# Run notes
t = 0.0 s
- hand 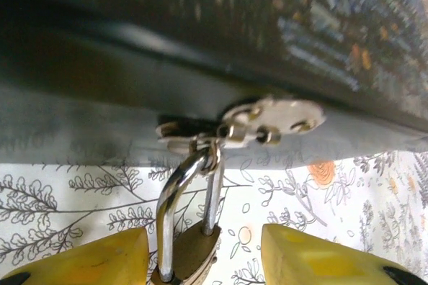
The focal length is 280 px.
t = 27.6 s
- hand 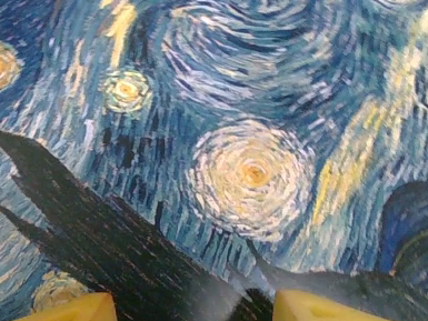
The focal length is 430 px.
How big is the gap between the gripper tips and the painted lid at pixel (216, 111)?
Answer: It measures 1.9 in.
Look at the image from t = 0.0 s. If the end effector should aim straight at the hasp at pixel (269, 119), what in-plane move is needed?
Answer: I'd say 0.4 in right and 2.1 in up.
